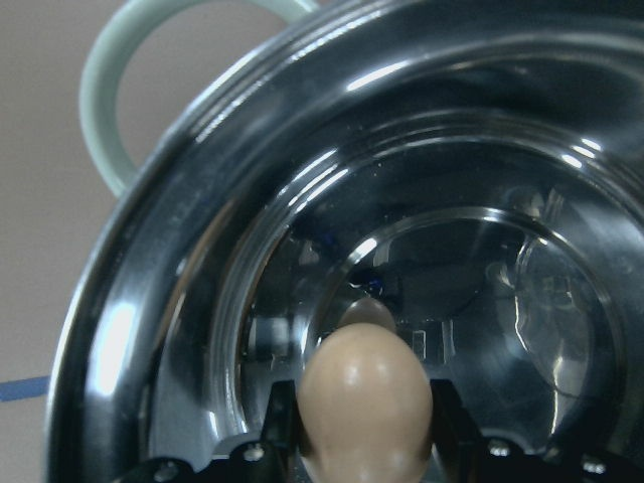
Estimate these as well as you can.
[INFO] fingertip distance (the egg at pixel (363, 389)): 3.1 centimeters
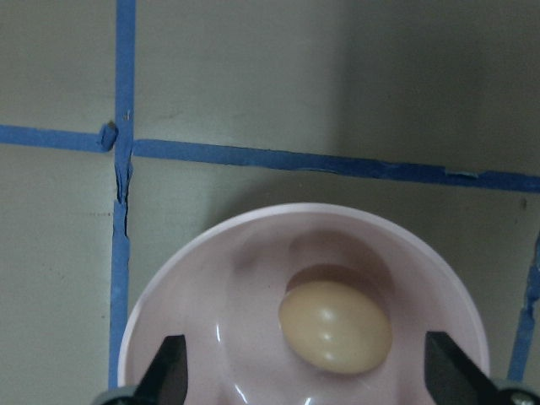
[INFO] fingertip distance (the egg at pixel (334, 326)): 3.6 centimeters
